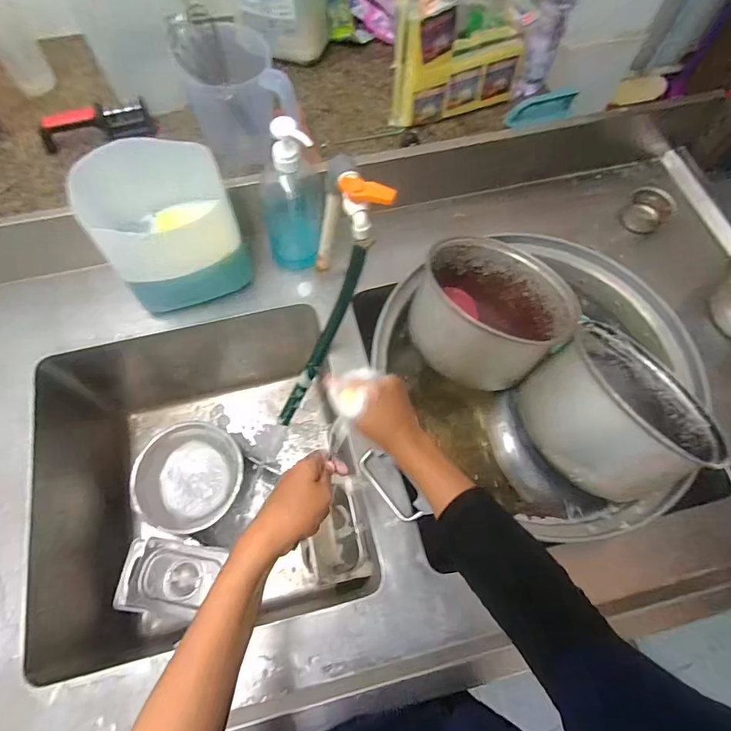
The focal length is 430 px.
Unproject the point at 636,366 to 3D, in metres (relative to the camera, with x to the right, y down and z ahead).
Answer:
(0.398, 0.002, 0.663)

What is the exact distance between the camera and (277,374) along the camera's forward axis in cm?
86.6

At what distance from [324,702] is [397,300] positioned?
53.9cm

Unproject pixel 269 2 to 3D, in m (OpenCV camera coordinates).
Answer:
(-0.185, -0.682, 0.814)

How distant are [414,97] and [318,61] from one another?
287mm

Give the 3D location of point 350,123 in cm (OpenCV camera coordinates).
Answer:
(-3.3, -47.7, 86.0)

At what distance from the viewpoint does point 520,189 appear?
90.0 cm

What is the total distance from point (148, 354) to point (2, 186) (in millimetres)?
399

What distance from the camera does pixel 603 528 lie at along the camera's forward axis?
0.56m

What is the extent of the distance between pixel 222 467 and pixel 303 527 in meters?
0.53

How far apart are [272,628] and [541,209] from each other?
2.850ft

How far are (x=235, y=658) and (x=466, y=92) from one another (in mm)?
955

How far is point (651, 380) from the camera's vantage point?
66.0cm

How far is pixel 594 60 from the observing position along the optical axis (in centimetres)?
111.8

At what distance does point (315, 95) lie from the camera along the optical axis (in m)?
0.90

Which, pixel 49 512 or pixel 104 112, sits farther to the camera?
pixel 104 112

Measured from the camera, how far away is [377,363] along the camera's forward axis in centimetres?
64.1

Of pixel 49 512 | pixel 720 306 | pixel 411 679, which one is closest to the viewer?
pixel 411 679

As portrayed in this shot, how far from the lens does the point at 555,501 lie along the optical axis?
613 millimetres

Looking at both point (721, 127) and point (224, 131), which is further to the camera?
point (721, 127)

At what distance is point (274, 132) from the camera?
21.30 inches

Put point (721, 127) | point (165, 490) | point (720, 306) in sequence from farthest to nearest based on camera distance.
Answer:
point (721, 127) → point (165, 490) → point (720, 306)

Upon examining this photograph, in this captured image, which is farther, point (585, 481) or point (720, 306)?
point (720, 306)
